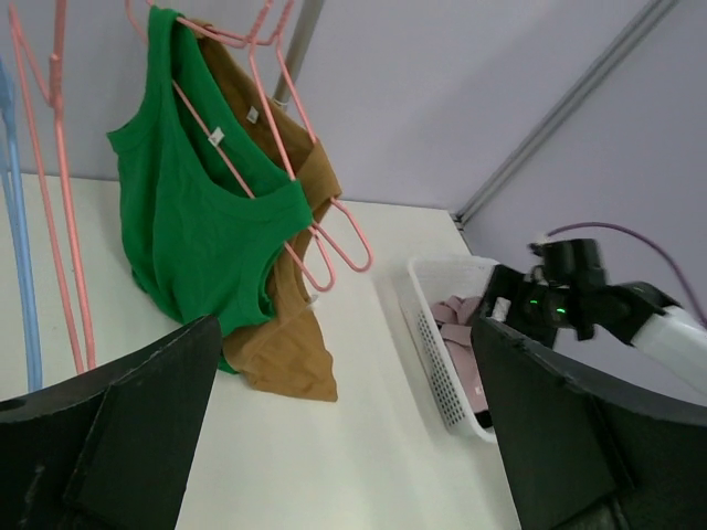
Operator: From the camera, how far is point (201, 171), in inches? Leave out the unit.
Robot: 18.3
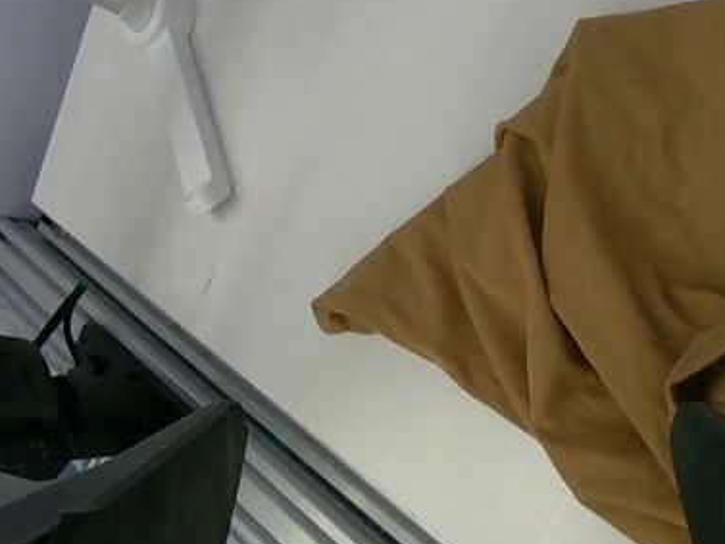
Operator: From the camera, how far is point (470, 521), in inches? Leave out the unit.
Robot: 16.0
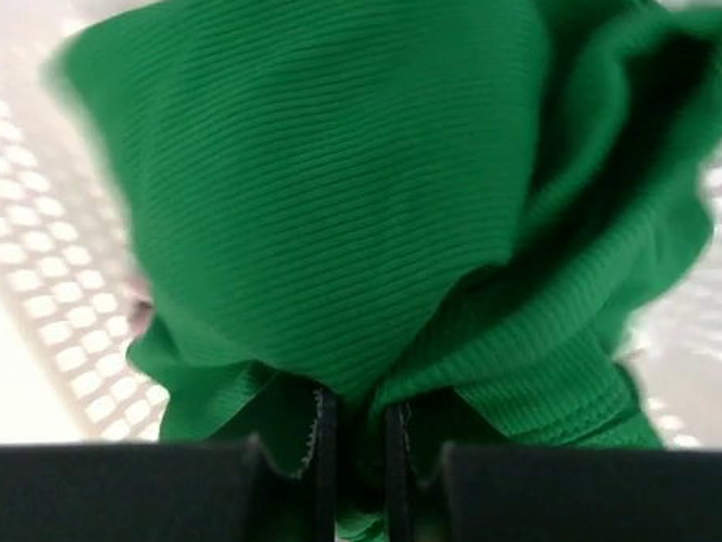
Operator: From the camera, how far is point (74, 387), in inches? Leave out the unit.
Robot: 8.6
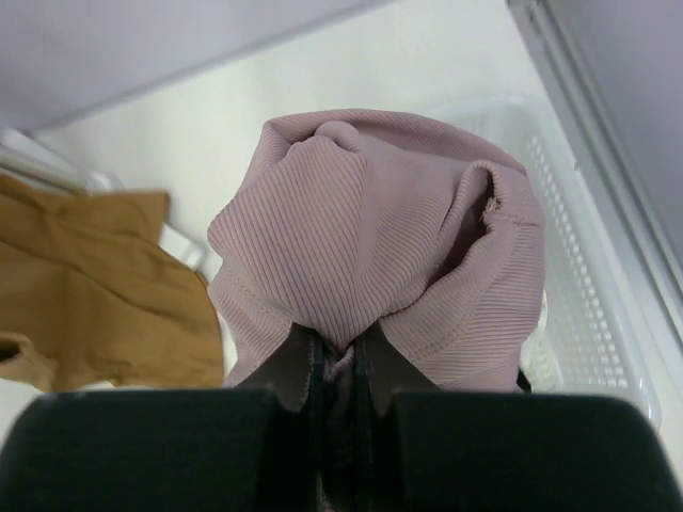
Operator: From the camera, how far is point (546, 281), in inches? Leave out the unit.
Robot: 17.6
